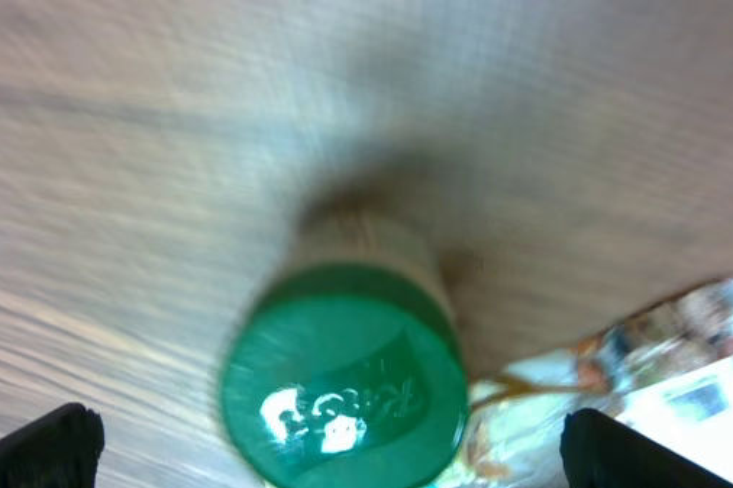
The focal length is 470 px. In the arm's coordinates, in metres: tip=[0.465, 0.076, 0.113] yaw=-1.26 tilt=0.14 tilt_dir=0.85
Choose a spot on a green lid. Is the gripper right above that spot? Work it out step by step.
Green lid: pixel (344, 400)
Going straight down, the gripper lands at: (348, 370)
Gap right in the picture ≈ -0.001 m
Gap up in the picture ≈ -0.009 m
Picture right, in the arm's axes = (cos(yaw), sin(yaw)) = (cos(-1.26), sin(-1.26)) = (0.306, -0.952)
Picture up, in the arm's axes = (-sin(yaw), cos(yaw)) = (0.952, 0.306)
Move = gap right * picture right + gap up * picture up = -0.001 * (0.306, -0.952) + (-0.009) * (0.952, 0.306) = (-0.009, -0.002) m
Goal = tip + move = (0.465, 0.076) + (-0.009, -0.002) = (0.456, 0.074) m
Length of the move = sqrt((-0.009)^2 + (-0.002)^2) = 0.009 m
Lined up (within 0.02 m)? 0.009 < 0.02, so yes
